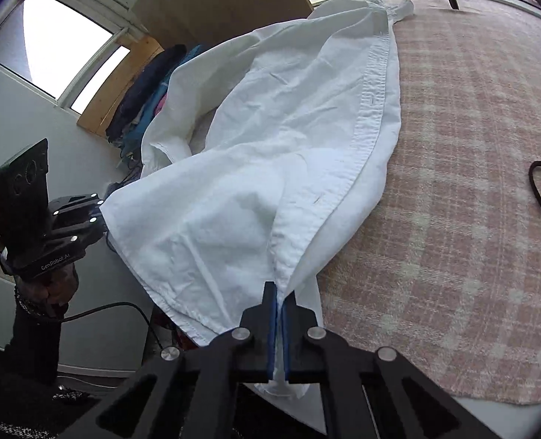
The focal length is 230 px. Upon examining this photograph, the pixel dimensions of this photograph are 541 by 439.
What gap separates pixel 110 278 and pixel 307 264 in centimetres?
84.7

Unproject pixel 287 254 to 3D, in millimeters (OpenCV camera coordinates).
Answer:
(10, 20, 127)

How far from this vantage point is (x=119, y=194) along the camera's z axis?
0.604ft

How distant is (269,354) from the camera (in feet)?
0.237

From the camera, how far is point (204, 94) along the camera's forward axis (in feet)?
1.149

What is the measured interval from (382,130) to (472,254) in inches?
5.01

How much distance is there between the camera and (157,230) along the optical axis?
182 millimetres

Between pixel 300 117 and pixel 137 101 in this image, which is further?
pixel 137 101

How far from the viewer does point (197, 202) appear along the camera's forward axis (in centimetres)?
19.0

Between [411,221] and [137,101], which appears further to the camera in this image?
[137,101]

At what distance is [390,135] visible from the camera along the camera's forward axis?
16.7 cm

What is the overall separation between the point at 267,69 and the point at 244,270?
0.275 meters

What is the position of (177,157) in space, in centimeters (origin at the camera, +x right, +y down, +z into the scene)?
(-14.4, -9.7, 32.6)

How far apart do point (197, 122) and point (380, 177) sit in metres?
0.363

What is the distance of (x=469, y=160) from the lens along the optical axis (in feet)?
0.397

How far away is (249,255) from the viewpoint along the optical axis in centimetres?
15.9

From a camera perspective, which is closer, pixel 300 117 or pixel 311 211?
pixel 311 211
